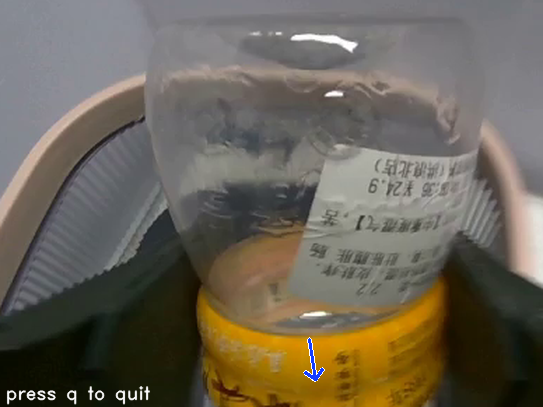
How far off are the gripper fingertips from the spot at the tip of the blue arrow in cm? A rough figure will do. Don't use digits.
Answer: Five centimetres.
